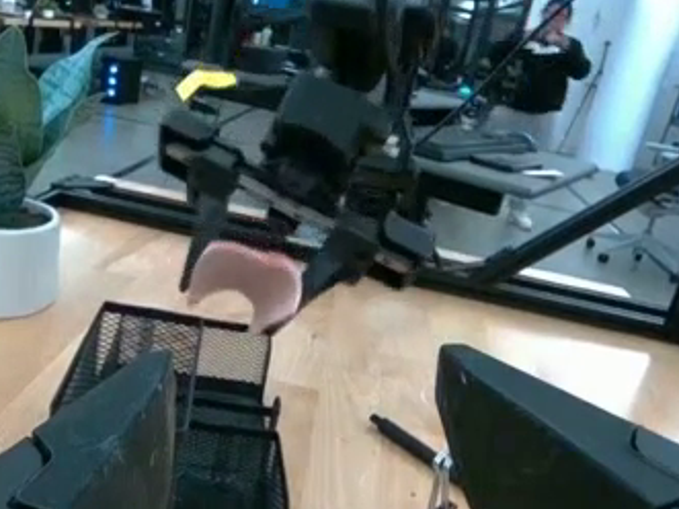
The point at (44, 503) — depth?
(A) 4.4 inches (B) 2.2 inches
B
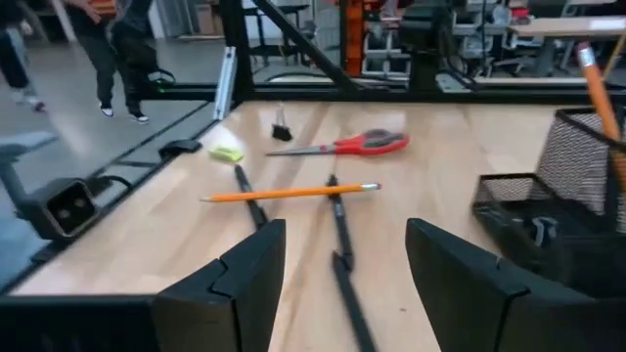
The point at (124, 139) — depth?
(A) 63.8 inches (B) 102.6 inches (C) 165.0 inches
B
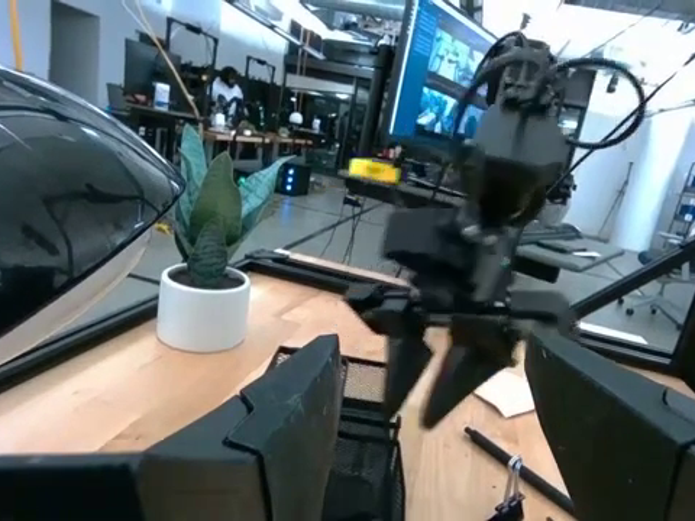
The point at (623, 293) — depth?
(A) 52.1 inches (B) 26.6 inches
B
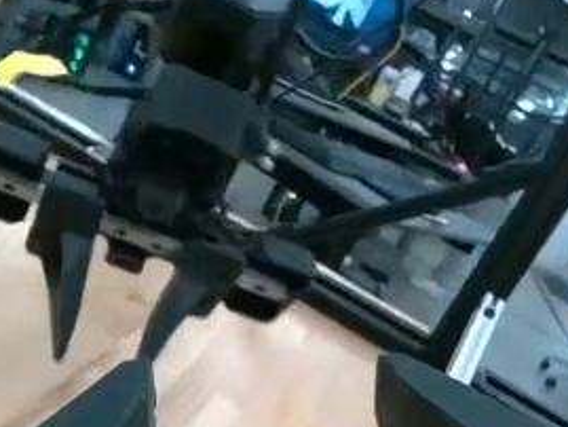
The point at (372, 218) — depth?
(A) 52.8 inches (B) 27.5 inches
B
